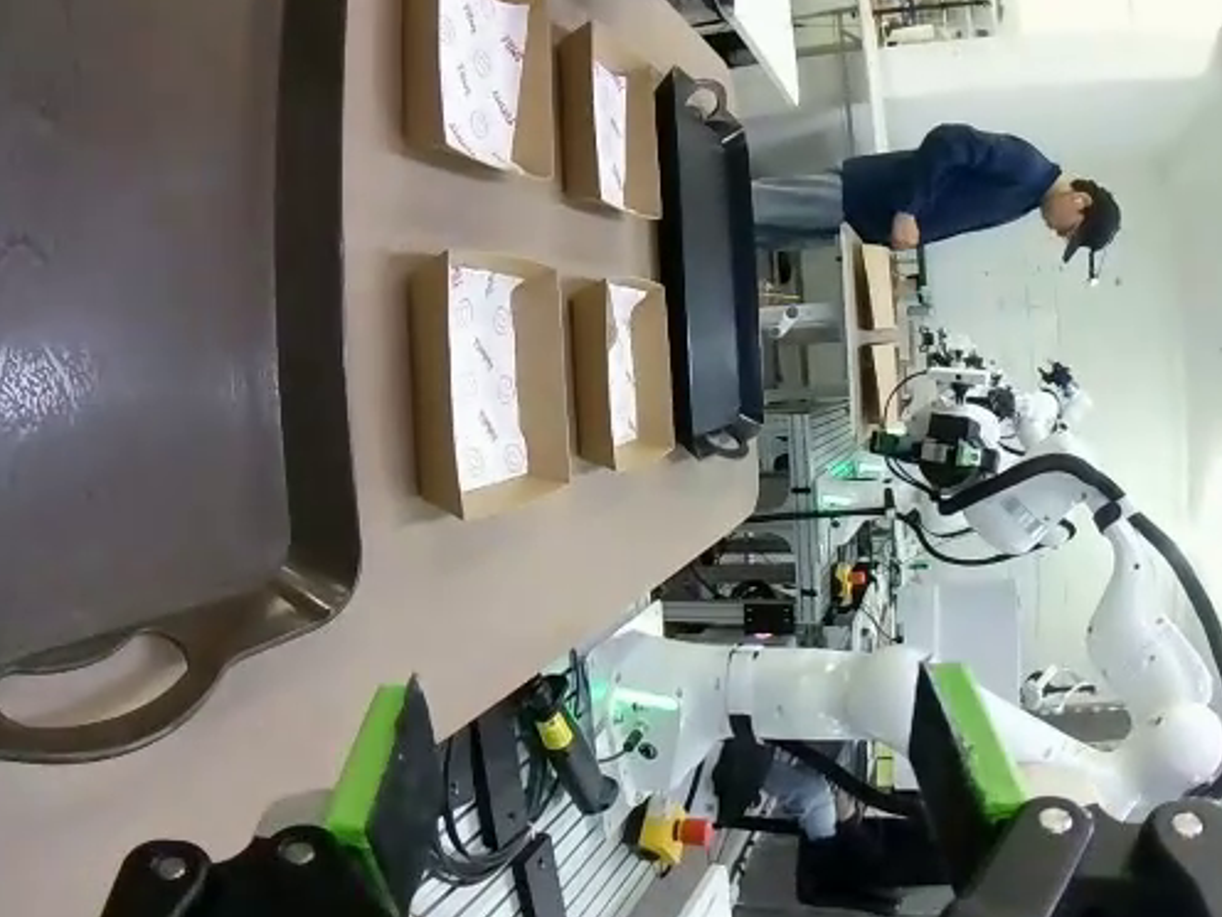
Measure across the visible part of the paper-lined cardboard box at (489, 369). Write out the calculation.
True span ≈ 15.6 cm
Opposite edges: (485, 253), (495, 512)
Span in pixels = √((495 - 485)² + (512 - 253)²) = 259 px
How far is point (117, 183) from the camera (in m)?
0.27
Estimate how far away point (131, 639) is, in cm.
27.1
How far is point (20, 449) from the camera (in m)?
0.23
